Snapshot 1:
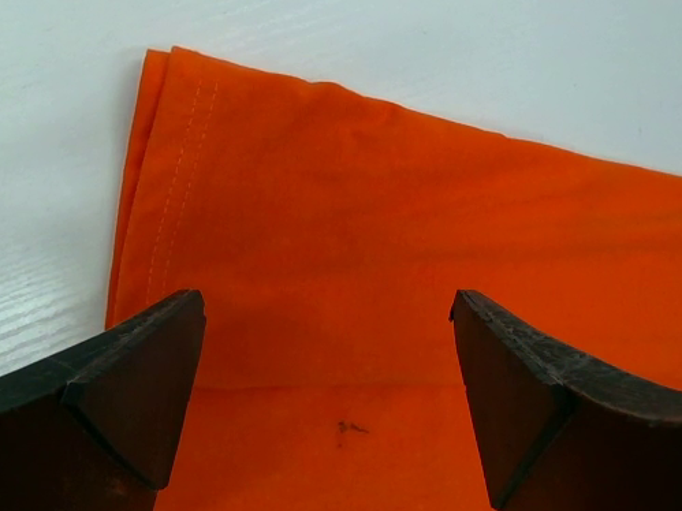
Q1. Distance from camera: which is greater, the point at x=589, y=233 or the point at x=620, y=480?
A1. The more distant is the point at x=589, y=233.

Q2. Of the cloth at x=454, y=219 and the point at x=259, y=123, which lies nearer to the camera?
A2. Going with the point at x=259, y=123.

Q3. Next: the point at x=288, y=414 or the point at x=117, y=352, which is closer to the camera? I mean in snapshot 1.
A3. The point at x=117, y=352 is the nearer one.

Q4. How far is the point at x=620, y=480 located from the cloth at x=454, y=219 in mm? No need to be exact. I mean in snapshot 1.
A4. Looks like 185 millimetres.

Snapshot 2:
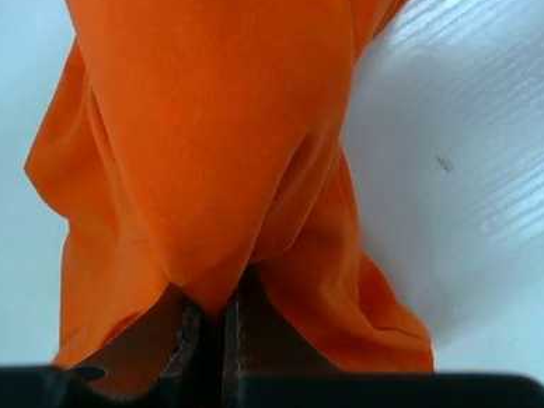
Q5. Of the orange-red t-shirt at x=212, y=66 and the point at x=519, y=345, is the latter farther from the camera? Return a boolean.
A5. true

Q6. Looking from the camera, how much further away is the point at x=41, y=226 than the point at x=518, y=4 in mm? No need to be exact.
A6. Around 65 millimetres, I think.

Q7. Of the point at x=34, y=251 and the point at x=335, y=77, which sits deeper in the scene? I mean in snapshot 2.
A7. The farther one is the point at x=34, y=251.

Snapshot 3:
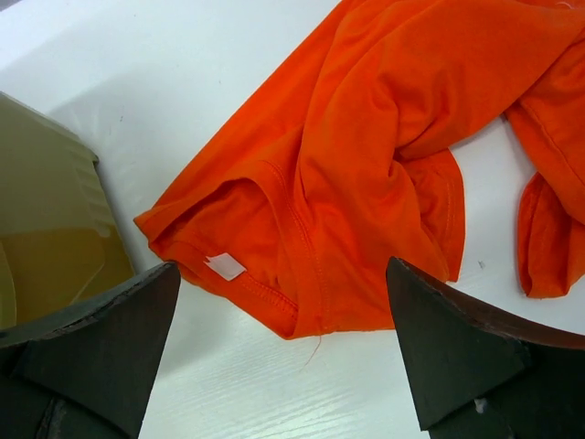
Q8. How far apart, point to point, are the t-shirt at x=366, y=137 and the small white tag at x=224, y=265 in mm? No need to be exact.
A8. Straight line: 155 millimetres.

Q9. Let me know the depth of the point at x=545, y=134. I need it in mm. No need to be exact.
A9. It's about 271 millimetres away.

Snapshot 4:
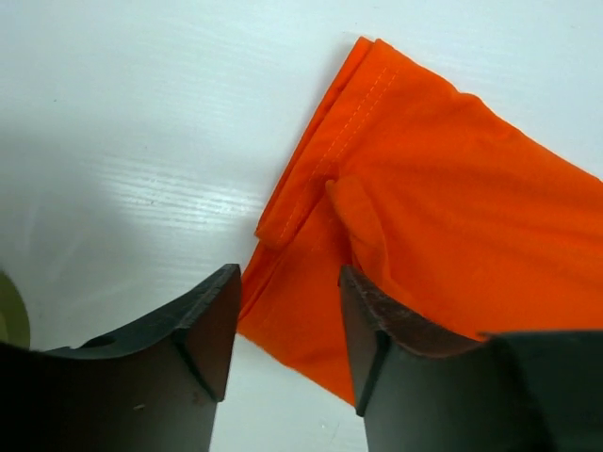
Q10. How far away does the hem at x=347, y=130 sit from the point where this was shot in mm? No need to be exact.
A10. The depth is 200 millimetres.

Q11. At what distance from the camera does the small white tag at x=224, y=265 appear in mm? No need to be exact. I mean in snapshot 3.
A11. Roughly 306 millimetres.

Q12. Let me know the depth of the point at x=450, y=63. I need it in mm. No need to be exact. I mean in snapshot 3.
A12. I'd estimate 262 millimetres.

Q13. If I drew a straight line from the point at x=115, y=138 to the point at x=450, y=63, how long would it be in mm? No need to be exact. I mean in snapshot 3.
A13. 315 millimetres

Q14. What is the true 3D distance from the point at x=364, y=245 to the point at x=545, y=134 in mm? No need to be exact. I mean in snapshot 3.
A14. They're about 161 millimetres apart.

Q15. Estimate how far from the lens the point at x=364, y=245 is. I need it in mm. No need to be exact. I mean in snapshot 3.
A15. Estimated at 275 millimetres.

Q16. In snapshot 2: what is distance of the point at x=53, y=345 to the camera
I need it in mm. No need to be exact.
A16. I'd estimate 267 millimetres.

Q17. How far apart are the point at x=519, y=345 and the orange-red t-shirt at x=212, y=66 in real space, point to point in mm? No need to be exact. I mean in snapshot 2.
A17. I'd say 166 millimetres.

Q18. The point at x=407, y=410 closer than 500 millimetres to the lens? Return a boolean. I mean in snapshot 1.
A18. true

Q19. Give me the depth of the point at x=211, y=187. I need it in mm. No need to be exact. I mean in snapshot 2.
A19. 110 millimetres from the camera.

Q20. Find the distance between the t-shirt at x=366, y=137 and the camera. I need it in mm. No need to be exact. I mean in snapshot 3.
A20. About 266 millimetres from the camera.

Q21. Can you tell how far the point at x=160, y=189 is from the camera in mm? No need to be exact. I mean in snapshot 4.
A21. That's 207 millimetres.

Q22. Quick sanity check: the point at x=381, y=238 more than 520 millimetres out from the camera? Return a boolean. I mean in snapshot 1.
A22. false

